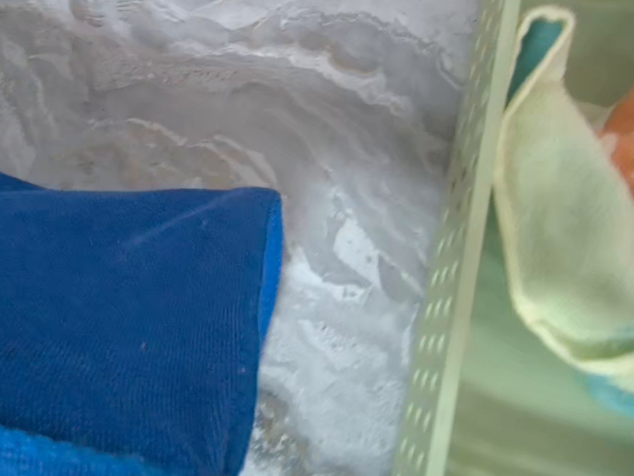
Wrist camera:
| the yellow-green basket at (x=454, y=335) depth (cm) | 18.3 |
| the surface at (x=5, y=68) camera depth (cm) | 27.7 |
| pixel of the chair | Chair not found |
